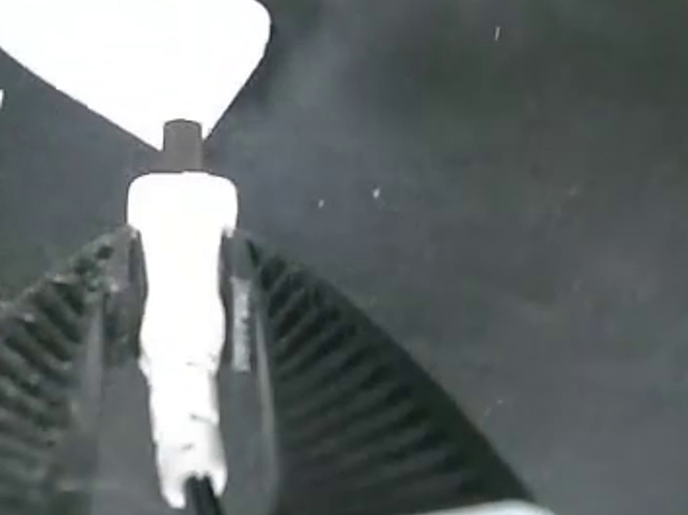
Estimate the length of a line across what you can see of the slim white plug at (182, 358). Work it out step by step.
Physical span ≈ 4.5 cm
Endpoints: (182, 173), (182, 506)
Span in the image = 506 - 173 = 333 px
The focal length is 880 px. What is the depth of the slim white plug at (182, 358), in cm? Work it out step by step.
Distance = focal length * physical span / span in the image = 880 * 4.5 / 333 = 11.9 cm
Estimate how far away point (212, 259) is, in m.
0.127
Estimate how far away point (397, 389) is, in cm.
9.8
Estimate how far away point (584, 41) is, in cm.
17.2
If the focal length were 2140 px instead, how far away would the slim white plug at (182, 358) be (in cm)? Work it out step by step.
Distance = focal length * physical span / span in the image = 2140 * 4.5 / 333 = 28.9 cm
